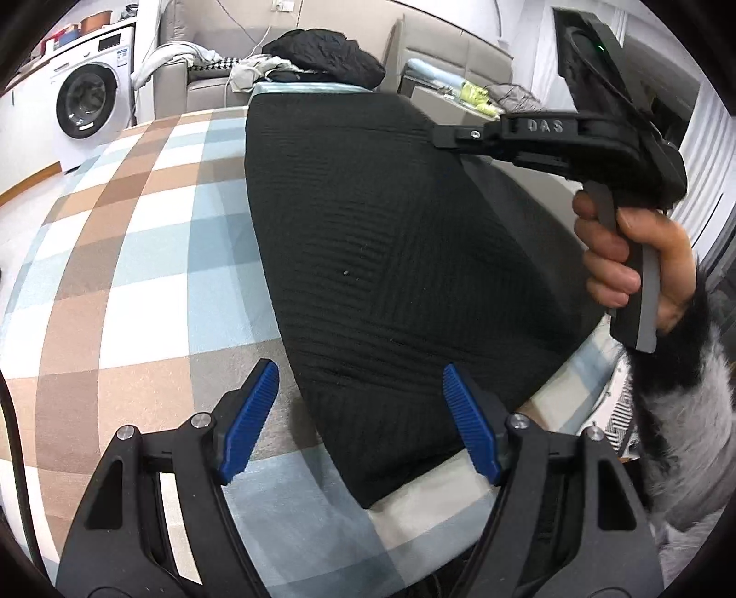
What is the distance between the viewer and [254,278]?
0.206 meters

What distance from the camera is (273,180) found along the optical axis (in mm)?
220

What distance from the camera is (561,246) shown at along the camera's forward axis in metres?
0.286

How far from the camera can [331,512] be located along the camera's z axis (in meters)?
0.113

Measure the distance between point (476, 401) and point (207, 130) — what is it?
1.821ft

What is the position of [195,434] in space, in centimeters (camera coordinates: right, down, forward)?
(-4.8, 4.2, 6.5)

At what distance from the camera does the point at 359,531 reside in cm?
10.8

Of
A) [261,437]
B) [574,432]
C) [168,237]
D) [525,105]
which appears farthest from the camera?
[525,105]

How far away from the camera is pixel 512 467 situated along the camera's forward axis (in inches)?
2.18

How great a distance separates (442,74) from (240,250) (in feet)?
9.945

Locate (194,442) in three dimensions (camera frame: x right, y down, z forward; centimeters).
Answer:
(-4.7, 4.3, 6.1)

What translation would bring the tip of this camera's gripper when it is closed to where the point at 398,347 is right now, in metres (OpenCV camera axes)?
(0.022, -0.001, 0.030)

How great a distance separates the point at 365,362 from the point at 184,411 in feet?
0.364

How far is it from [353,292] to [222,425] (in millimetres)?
115

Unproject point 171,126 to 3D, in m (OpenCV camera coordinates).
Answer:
(-0.385, -0.332, 0.409)

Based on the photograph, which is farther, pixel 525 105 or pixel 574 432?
pixel 525 105

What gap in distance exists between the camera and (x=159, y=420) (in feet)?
0.394

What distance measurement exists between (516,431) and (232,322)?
0.174 m

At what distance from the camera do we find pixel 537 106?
213.0 cm

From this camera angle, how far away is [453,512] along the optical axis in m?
0.120

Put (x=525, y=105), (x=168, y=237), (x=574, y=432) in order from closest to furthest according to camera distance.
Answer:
(x=574, y=432), (x=168, y=237), (x=525, y=105)

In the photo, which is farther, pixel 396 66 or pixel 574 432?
pixel 396 66

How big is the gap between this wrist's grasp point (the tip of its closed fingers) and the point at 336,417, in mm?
33

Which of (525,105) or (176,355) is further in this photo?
(525,105)

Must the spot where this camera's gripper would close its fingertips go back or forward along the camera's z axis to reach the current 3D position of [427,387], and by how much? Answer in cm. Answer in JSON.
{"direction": "forward", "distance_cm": 2.1}

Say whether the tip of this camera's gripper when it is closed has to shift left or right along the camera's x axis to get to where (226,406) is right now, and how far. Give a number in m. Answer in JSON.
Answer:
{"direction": "left", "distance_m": 0.045}
